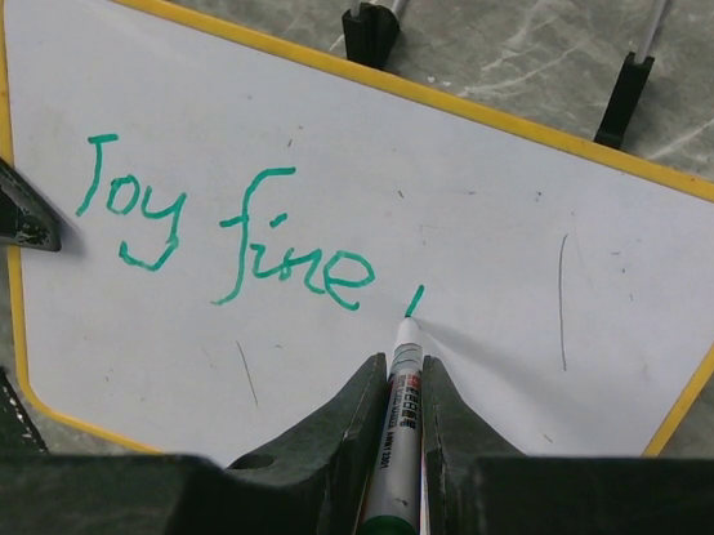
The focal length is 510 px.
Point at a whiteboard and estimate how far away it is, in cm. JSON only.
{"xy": [210, 302], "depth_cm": 21.7}
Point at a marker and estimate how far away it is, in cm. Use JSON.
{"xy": [388, 529], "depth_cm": 7.9}
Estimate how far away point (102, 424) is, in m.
0.248
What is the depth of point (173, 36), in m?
0.179
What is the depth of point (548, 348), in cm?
20.5
